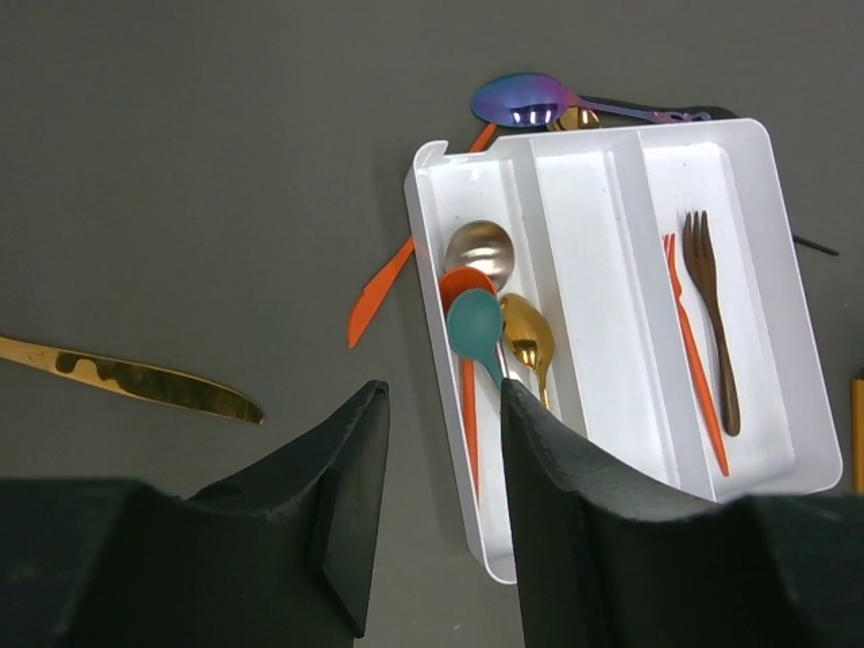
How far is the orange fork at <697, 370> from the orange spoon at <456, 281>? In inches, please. The distance is about 7.5 in.
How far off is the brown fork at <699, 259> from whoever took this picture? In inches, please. Looks like 15.4 in.
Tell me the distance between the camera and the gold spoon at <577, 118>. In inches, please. Its depth is about 14.7 in.
